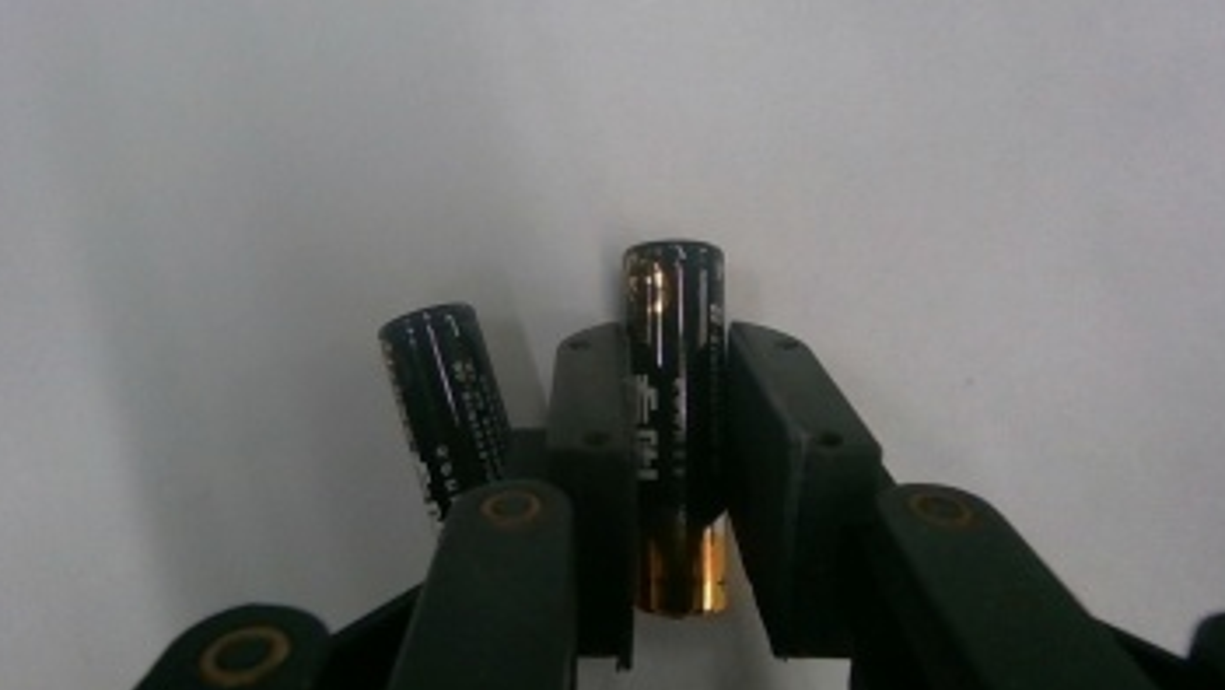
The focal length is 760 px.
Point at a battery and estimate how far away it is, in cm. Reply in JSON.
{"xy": [453, 415], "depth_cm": 10.0}
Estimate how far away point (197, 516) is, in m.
0.116
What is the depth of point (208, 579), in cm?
11.5
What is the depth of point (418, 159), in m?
0.119
